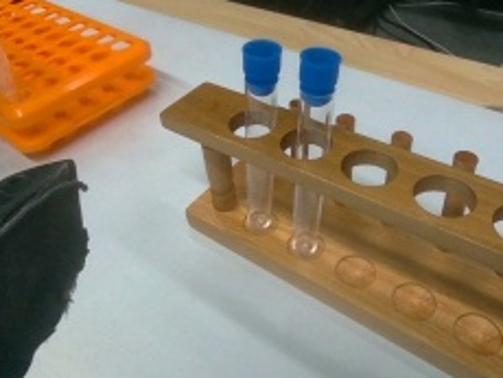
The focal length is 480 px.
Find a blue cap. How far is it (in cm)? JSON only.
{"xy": [259, 49], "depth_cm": 19.3}
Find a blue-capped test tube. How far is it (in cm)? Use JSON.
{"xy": [320, 60], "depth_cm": 18.3}
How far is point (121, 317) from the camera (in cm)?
24.5
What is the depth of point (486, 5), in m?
1.911
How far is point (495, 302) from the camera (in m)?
0.217
